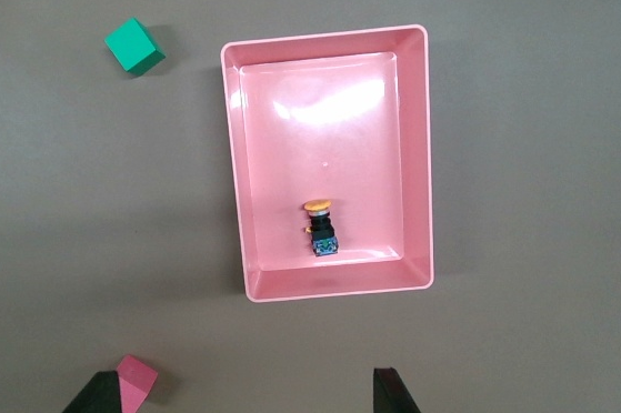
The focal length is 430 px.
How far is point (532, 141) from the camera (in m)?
0.607
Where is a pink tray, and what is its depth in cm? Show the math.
Location: (416, 151)
Edges: (322, 35), (347, 295)
Size in the image = sqrt((347 - 322)^2 + (295 - 35)^2) = 261 px
Real size: about 32.7 cm
Depth = focal length * real size / size in the image = 430 * 32.7 / 261 = 53.9 cm
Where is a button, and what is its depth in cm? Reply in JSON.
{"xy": [322, 227], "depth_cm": 60.9}
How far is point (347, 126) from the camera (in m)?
0.608
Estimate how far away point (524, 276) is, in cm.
64.6
